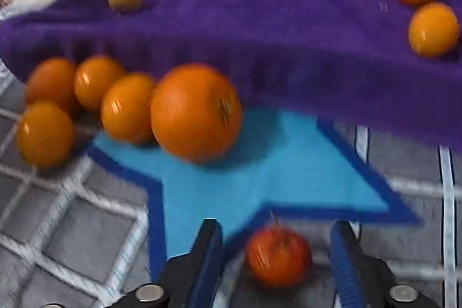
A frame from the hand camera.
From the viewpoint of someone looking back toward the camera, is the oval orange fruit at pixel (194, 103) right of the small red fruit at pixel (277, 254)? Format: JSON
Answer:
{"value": "yes"}
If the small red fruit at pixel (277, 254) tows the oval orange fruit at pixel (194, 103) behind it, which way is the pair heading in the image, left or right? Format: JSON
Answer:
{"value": "right"}
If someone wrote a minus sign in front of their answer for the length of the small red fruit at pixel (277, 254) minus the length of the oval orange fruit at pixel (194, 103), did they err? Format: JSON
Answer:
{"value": "no"}
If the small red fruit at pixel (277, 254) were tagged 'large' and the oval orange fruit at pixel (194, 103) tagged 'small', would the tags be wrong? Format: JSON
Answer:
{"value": "yes"}
